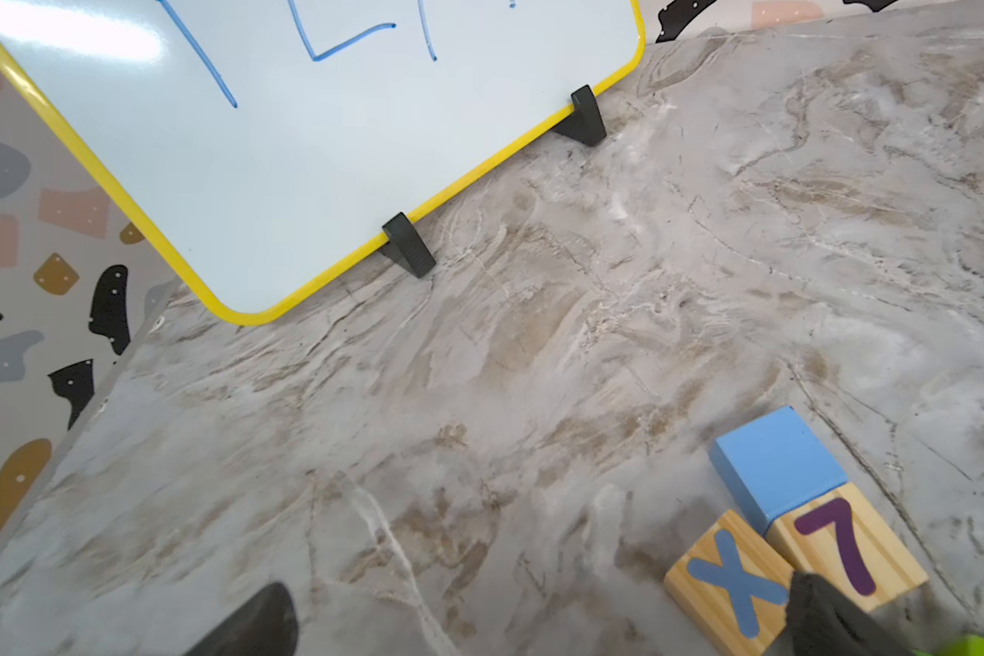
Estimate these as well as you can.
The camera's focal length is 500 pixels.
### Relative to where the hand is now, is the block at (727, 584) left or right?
right

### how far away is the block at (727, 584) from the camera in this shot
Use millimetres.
about 143 millimetres

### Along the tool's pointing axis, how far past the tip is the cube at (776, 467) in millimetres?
about 61 millimetres

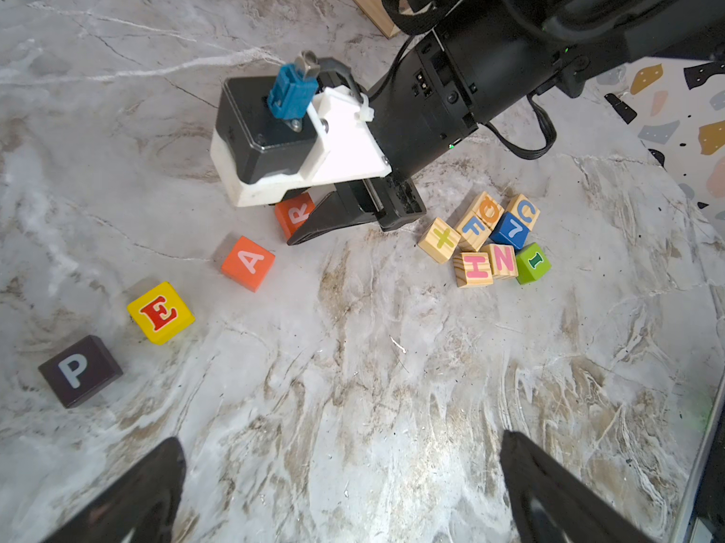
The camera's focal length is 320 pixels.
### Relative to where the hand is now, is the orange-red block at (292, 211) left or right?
left

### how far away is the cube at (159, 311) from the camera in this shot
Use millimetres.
about 208 millimetres

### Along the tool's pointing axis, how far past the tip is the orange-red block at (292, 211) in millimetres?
about 190 millimetres

